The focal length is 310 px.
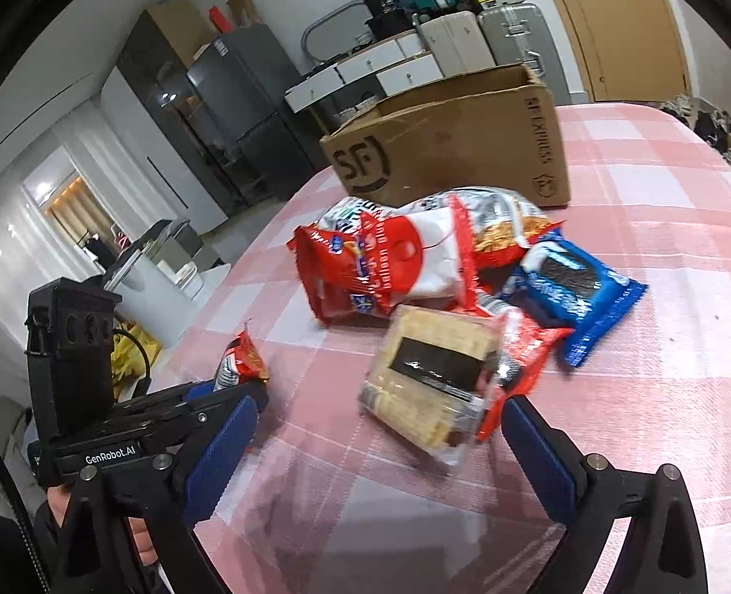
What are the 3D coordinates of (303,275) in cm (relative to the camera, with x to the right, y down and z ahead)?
(-4.8, -1.7, 23.4)

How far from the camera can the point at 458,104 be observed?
0.195 metres

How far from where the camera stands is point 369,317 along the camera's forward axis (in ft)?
0.809

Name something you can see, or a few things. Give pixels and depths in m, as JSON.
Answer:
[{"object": "blue pack", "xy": [572, 287], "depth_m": 0.139}, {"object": "red-white bag", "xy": [389, 263], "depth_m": 0.190}, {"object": "cracker pack", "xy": [433, 376], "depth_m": 0.143}, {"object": "dark fridge", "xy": [245, 102], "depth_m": 2.008}]

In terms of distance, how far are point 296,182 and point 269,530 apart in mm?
2761

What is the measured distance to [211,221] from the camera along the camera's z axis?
3.292 m

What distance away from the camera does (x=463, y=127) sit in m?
0.209

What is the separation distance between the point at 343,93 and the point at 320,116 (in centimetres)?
26.7

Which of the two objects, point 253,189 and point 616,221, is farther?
point 253,189

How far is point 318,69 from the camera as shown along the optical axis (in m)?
1.818

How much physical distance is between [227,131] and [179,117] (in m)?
0.676

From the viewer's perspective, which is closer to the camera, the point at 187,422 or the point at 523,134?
the point at 187,422

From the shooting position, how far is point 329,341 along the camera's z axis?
0.817ft

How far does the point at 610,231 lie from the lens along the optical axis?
17.9cm

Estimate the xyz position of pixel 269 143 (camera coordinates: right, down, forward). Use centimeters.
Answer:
(-83.2, -132.2, 229.8)

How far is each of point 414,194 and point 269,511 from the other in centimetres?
29.5

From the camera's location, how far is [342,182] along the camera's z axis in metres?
0.308

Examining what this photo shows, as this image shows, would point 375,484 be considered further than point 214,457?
Yes
